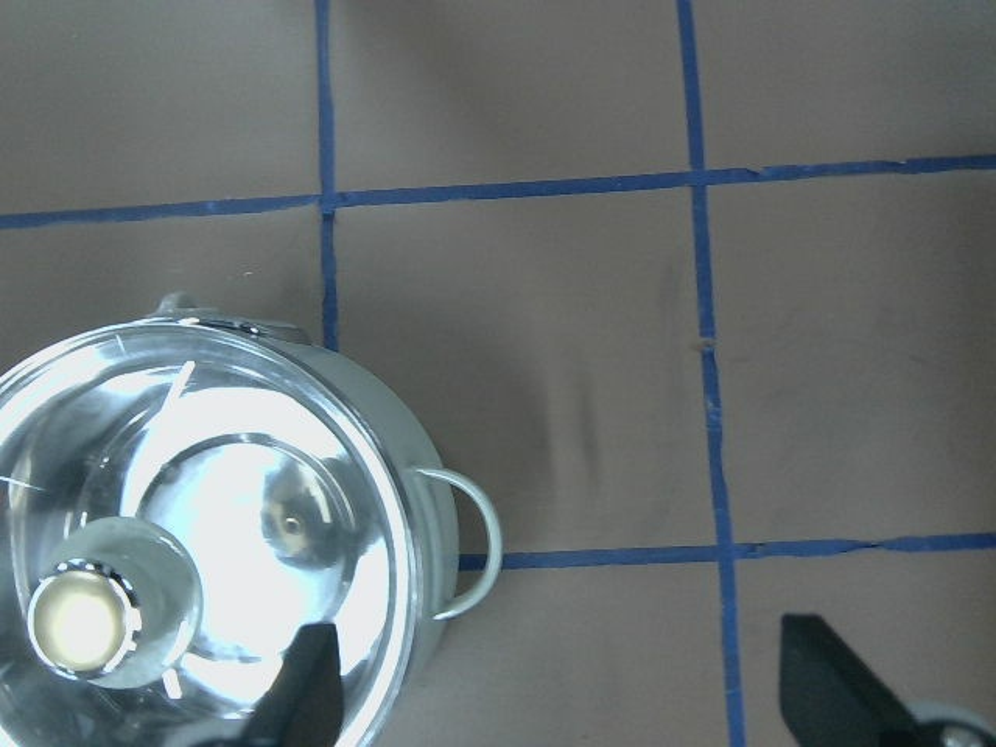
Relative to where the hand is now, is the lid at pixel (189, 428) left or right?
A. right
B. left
B. left
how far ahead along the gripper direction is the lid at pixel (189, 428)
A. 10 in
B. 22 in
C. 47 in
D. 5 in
A. 10 in
